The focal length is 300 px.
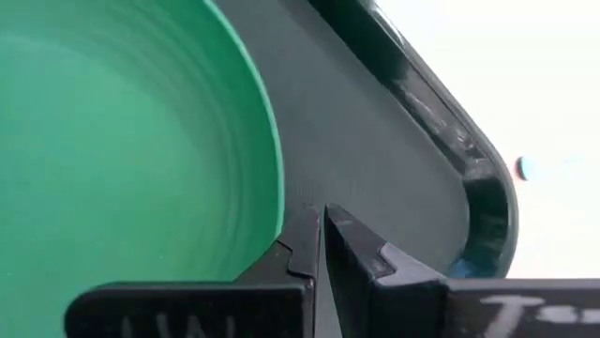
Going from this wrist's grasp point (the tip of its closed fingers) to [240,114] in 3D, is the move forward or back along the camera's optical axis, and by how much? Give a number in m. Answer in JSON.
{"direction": "forward", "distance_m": 0.040}

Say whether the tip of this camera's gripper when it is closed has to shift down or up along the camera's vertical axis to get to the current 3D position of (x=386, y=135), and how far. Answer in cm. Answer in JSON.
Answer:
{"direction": "up", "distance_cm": 4.0}

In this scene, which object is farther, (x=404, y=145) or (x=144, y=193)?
(x=404, y=145)

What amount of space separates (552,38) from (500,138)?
0.311 feet

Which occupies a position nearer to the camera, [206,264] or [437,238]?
[206,264]

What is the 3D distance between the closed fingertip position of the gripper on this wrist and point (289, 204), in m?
0.07

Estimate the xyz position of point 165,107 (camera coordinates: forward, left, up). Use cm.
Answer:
(15.2, 6.7, 3.1)

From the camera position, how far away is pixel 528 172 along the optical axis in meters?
0.23

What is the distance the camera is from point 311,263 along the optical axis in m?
0.07

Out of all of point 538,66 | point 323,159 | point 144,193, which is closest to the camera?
point 144,193

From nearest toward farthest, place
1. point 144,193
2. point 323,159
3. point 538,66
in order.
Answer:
point 144,193 < point 323,159 < point 538,66

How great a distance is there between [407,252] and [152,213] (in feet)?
0.51

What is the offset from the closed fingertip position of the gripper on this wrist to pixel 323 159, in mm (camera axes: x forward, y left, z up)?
(76, -5, 24)

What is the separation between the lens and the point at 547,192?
0.758 feet

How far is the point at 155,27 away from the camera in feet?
0.47

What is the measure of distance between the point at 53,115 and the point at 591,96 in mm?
367

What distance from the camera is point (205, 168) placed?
0.15 meters

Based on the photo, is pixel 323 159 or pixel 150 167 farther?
pixel 323 159

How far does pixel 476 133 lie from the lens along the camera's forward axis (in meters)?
0.20

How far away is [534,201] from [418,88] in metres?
0.13

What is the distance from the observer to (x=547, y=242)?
230 mm

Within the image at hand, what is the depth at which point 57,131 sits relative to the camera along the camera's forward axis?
0.14 meters

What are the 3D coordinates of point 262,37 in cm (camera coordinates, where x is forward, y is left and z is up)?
(17.8, 2.1, 7.7)

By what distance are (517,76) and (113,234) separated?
28.4 cm

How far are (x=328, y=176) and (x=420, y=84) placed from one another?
0.266 feet

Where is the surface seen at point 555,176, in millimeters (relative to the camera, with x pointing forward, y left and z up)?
(233, -199, -6)

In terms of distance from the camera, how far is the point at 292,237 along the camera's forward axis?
77 mm
